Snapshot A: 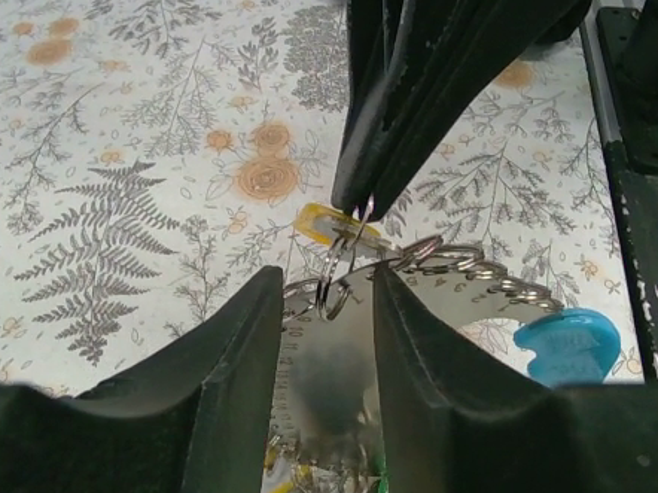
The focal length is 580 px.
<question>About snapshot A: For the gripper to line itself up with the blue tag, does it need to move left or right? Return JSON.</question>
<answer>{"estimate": "right"}</answer>
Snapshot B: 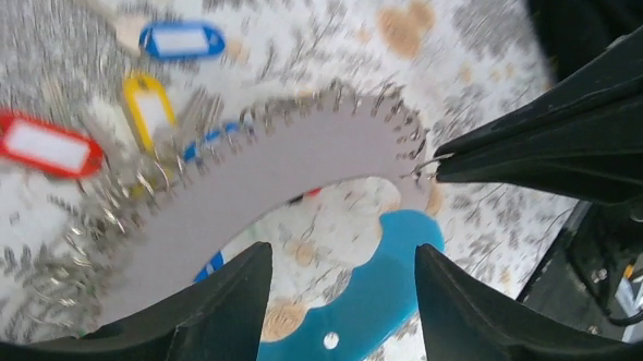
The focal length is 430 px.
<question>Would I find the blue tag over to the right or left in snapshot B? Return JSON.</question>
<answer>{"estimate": "left"}</answer>
